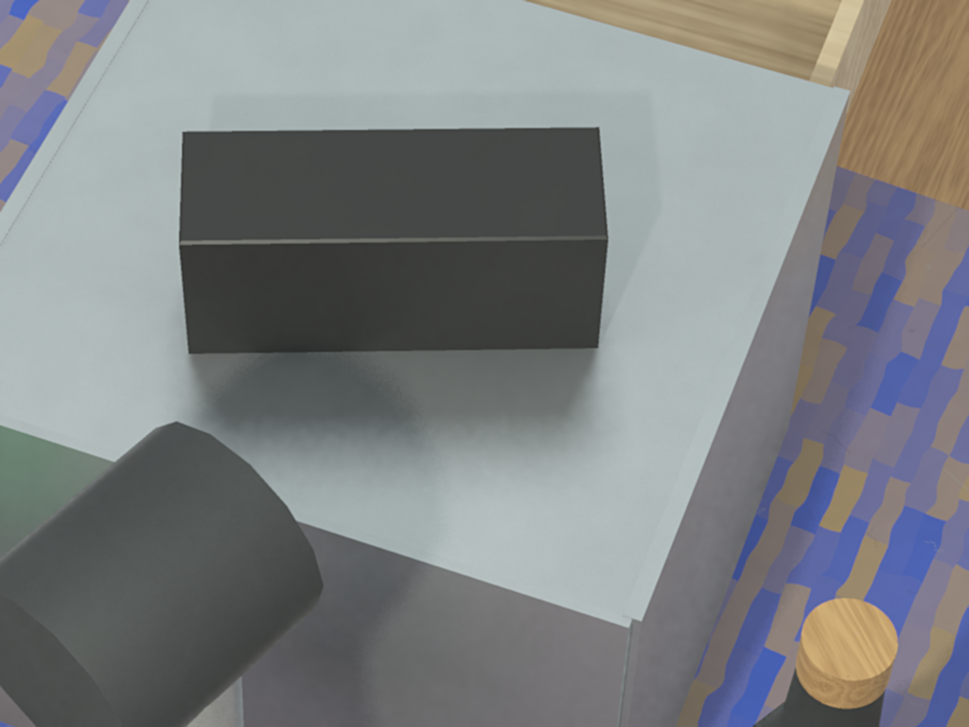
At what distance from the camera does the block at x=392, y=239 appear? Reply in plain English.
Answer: Maybe 96.0 cm.
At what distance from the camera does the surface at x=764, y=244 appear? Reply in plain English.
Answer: Maybe 104.1 cm.
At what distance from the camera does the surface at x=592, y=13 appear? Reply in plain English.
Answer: Maybe 124.3 cm.
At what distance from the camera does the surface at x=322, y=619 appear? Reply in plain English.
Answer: Maybe 100.9 cm.
